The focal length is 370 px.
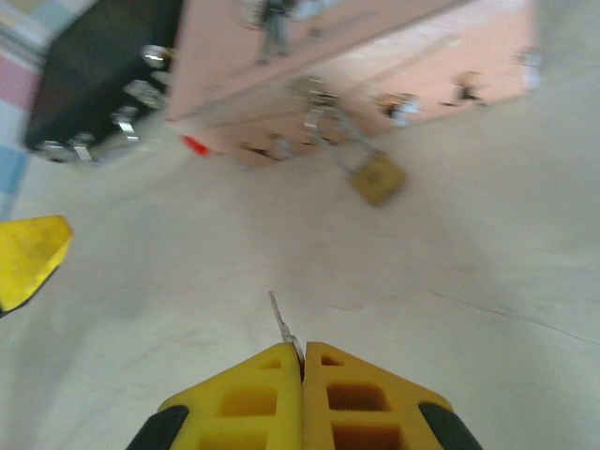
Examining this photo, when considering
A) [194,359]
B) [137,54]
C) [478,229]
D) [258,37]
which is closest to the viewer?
[478,229]

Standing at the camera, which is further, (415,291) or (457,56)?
(415,291)

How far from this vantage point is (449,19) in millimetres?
175

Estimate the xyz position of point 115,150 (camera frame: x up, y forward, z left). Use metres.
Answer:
(0.098, 0.471, 0.231)

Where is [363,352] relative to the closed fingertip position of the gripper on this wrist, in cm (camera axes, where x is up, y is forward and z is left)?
(-4.4, 13.9, -4.1)

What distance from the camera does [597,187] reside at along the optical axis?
191 mm

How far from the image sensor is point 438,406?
6.3cm

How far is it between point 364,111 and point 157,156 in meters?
0.28

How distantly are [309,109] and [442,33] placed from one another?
92 millimetres

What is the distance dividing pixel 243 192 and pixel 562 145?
0.24 m

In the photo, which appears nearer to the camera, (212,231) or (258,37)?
(258,37)

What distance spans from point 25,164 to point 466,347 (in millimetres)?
767

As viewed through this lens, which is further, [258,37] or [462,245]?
[258,37]

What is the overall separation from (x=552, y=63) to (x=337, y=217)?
0.539 feet

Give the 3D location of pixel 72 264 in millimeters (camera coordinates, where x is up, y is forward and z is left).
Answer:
(-49, 462, 282)

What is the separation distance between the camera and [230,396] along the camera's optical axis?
7.1 cm

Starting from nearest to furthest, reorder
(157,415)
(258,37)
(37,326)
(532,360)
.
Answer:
(157,415) → (532,360) → (258,37) → (37,326)

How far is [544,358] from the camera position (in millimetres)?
182

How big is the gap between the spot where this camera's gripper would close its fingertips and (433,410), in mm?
38

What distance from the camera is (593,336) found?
0.572 ft

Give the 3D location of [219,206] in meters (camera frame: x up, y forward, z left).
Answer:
(0.018, 0.345, 0.071)

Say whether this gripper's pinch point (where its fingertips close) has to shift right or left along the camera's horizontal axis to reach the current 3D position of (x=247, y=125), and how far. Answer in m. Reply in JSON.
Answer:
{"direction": "left", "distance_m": 0.037}

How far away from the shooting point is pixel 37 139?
0.49 m

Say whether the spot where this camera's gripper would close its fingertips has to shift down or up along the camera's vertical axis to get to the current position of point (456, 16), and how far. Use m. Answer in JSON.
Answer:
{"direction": "up", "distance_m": 0.135}

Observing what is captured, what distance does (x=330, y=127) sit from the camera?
10.48 inches

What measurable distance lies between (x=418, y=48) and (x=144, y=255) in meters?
0.32

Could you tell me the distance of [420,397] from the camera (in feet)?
0.21
